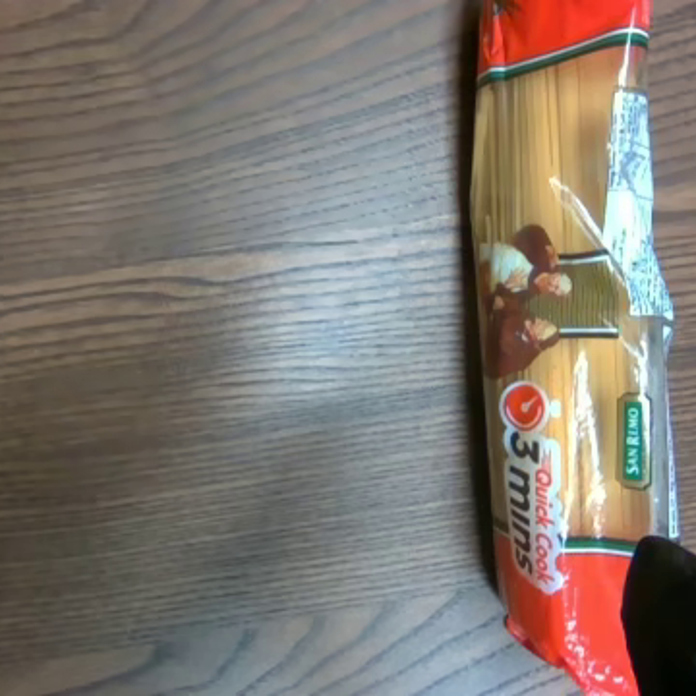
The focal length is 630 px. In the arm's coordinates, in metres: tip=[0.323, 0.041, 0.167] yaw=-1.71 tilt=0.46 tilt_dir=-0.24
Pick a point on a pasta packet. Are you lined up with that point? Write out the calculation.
Pasta packet: pixel (577, 308)
Where the gripper would land: (263, 431)
Gap right in the image ≈ 0.111 m
Gap up in the image ≈ 0.051 m
Image right, in the arm's axes = (cos(yaw), sin(yaw)) = (cos(-1.71), sin(-1.71)) = (-0.139, -0.990)
Image up, in the arm's axes = (-sin(yaw), cos(yaw)) = (0.990, -0.139)
Move = gap right × image right + gap up × image up = 0.111 × (-0.139, -0.990) + 0.051 × (0.990, -0.139) = (0.035, -0.117) m
New position = tip + move = (0.323, 0.041) + (0.035, -0.117) = (0.358, -0.076) m
Length of the move = √(0.035² + (-0.117)²) = 0.122 m
Lined up (within 0.02 m)? 0.122 ≥ 0.02, so no
